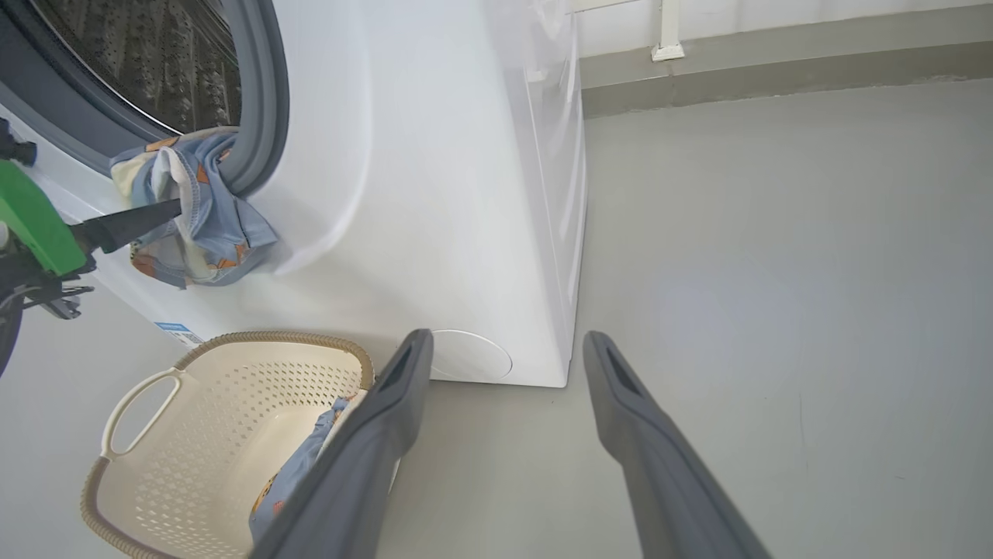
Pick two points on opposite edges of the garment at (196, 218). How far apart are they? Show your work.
Actual span: about 13.2 cm
Endpoints: (176, 138), (214, 285)
Span in the image = sqrt((214 - 176)^2 + (285 - 138)^2) = 152 px
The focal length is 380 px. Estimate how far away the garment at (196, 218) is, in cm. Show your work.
Depth = focal length * actual span / span in the image = 380 * 13.2 / 152 = 33.0 cm
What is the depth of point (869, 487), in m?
0.310
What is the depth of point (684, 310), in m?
0.484
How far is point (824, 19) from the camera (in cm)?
82.0
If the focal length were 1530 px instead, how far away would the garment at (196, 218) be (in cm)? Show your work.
Depth = focal length * actual span / span in the image = 1530 * 13.2 / 152 = 132.9 cm
